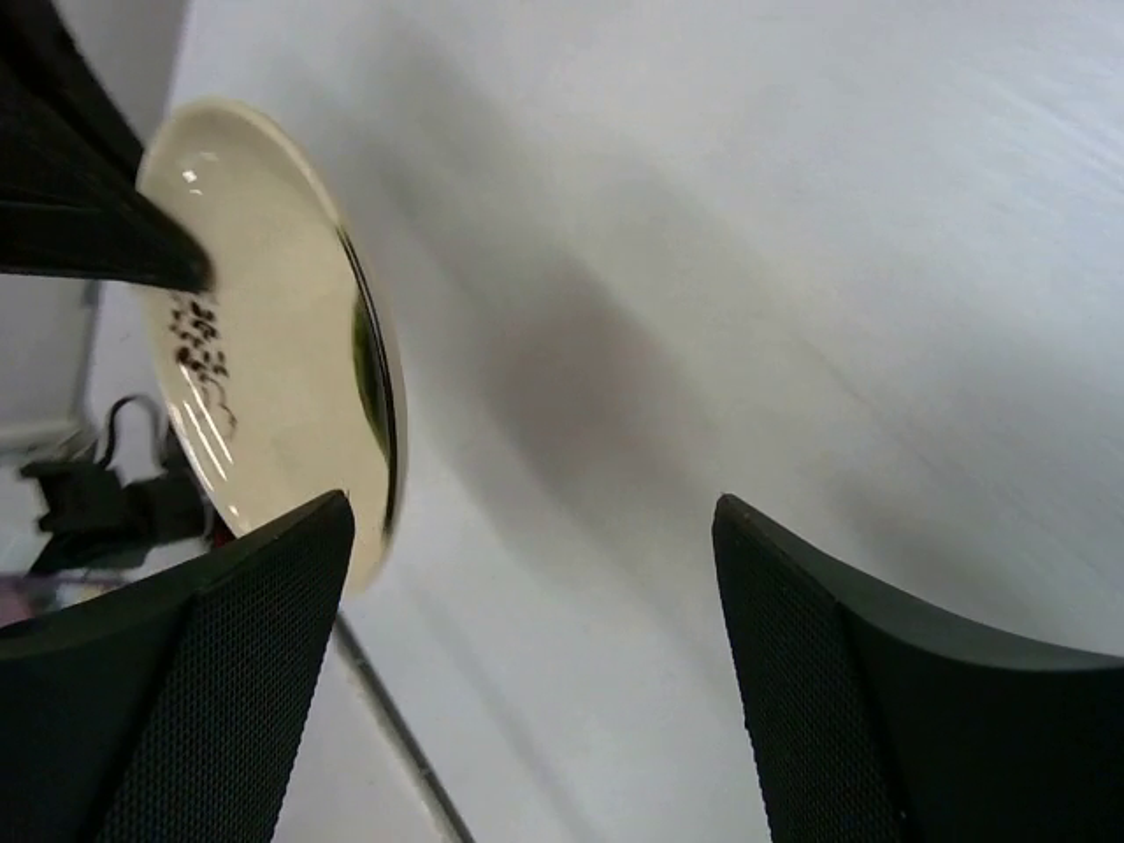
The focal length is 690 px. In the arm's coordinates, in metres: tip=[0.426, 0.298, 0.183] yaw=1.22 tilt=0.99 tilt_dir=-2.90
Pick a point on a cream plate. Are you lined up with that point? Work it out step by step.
Cream plate: at (278, 373)
Where the gripper would land if it went straight down: (816, 438)
Offset right in the image ≈ -0.115 m
Offset up in the image ≈ 0.026 m
Image right, in the arm's axes = (cos(yaw), sin(yaw)) = (cos(1.22), sin(1.22)) = (0.344, 0.939)
Image up, in the arm's axes = (-sin(yaw), cos(yaw)) = (-0.939, 0.344)
Move = offset right * image right + offset up * image up = -0.115 * (0.344, 0.939) + 0.026 * (-0.939, 0.344) = (-0.064, -0.099) m
Goal = tip + move = (0.426, 0.298) + (-0.064, -0.099) = (0.362, 0.199) m
Length of the move = sqrt((-0.064)^2 + (-0.099)^2) = 0.118 m
Lined up (within 0.02 m)? 0.118 >= 0.02, so no
